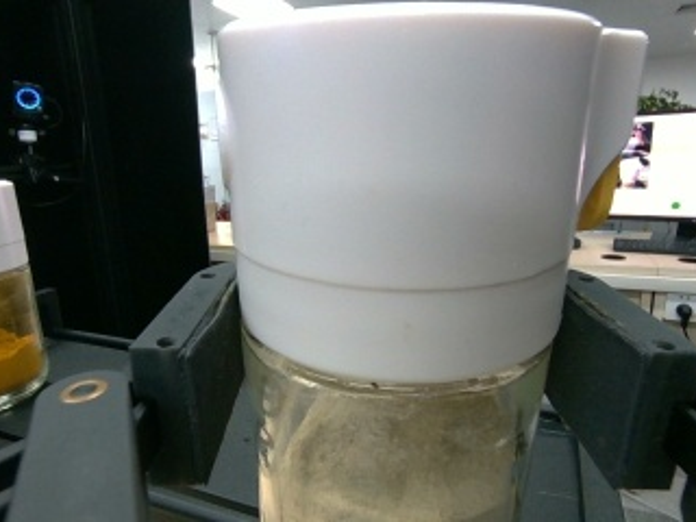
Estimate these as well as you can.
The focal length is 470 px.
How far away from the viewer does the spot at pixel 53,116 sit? It's roughly 119.7 cm from the lens.
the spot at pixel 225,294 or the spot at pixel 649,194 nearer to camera The spot at pixel 225,294.
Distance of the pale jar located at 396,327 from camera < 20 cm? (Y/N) Y
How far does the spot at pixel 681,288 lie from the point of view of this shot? 137.7 cm from the camera.
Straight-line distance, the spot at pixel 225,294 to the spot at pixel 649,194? Straight line: 215.9 cm.
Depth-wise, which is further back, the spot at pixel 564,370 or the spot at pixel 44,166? Looks like the spot at pixel 44,166.
